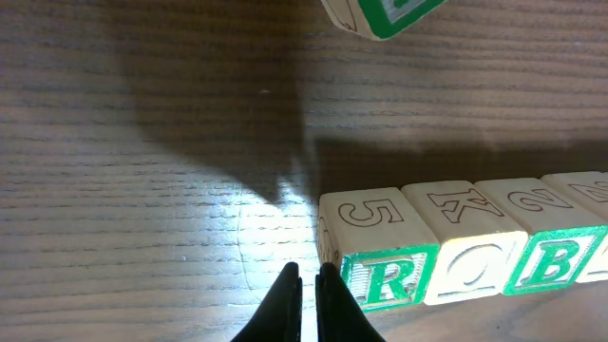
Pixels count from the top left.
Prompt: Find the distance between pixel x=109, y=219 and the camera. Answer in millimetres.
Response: Roughly 100 millimetres from the viewpoint.

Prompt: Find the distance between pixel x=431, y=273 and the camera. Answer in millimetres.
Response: Roughly 94 millimetres from the viewpoint.

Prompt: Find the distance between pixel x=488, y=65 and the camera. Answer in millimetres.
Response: Roughly 97 millimetres from the viewpoint.

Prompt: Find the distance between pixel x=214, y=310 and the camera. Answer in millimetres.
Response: Roughly 130 millimetres from the viewpoint.

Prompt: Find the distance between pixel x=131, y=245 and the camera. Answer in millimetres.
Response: Roughly 107 millimetres from the viewpoint.

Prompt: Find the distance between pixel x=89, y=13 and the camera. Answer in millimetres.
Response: Roughly 72 millimetres from the viewpoint.

